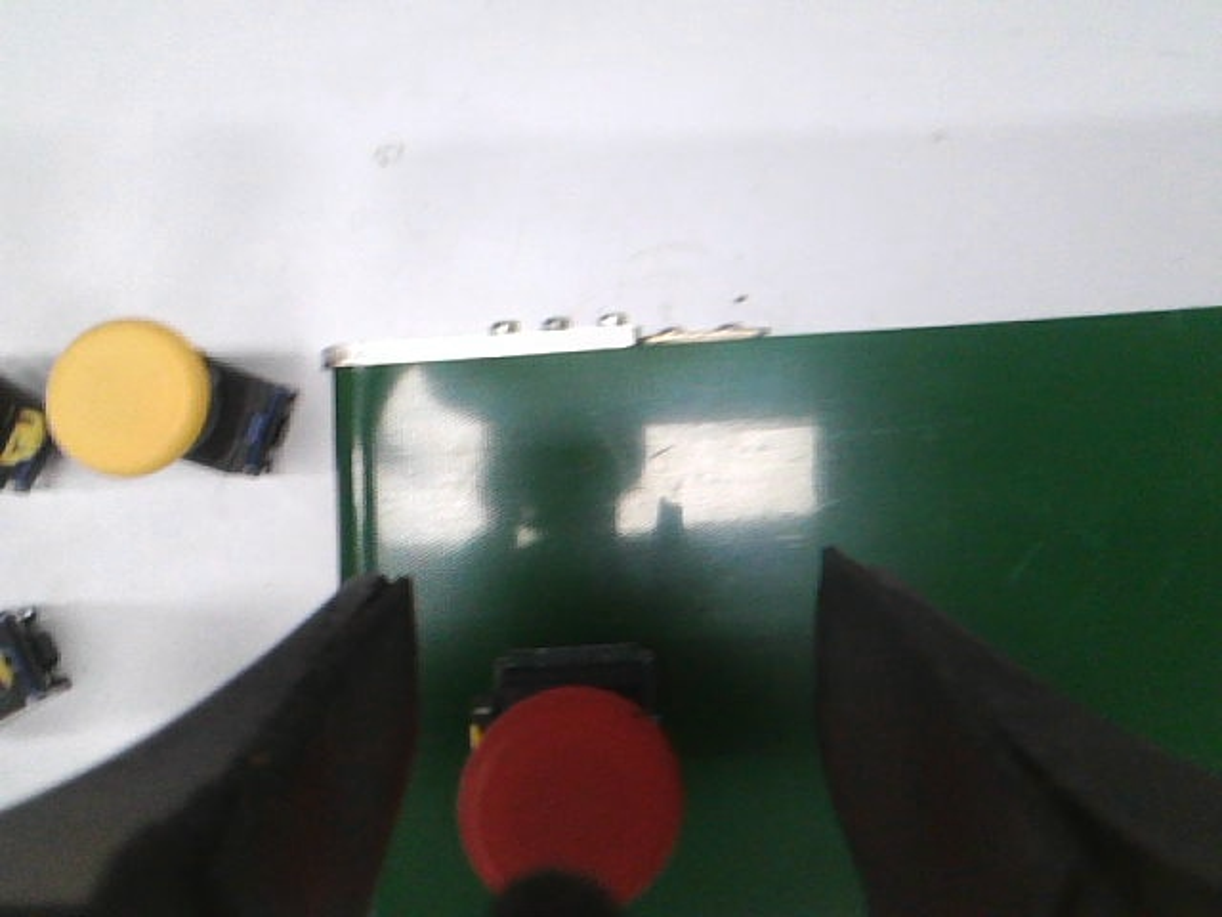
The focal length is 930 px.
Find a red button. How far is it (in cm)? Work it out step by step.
Position in the image: (569, 788)
Endpoints: (460, 782), (680, 802)
Size in the image = √((680 - 460)² + (802 - 782)²) = 221 px
True size ≈ 3.9 cm
Depth = focal length · true size / size in the image = 930 · 3.9 / 221 = 16.4 cm
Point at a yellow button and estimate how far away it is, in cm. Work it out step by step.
Position in the image: (128, 390)
Endpoints: (48, 390), (209, 404)
Size in the image = √((209 - 48)² + (404 - 390)²) = 162 px
True size ≈ 3.7 cm
Depth = focal length · true size / size in the image = 930 · 3.7 / 162 = 21.2 cm
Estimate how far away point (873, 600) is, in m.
0.114
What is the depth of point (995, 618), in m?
0.238
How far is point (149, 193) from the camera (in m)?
0.305
